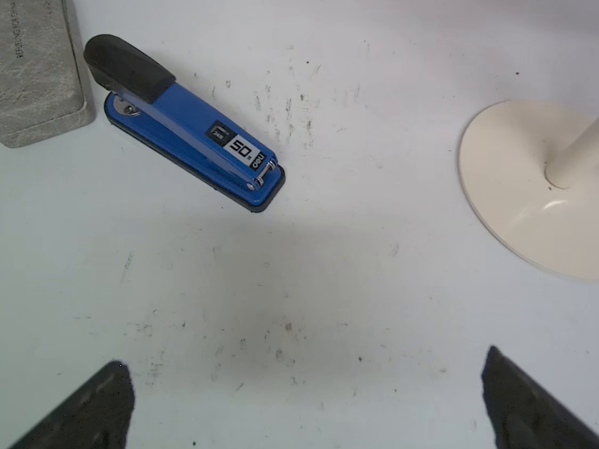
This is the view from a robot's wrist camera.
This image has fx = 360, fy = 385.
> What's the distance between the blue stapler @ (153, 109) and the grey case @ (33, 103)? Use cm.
approximately 9.3 cm
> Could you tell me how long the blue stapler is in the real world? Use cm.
approximately 14.7 cm
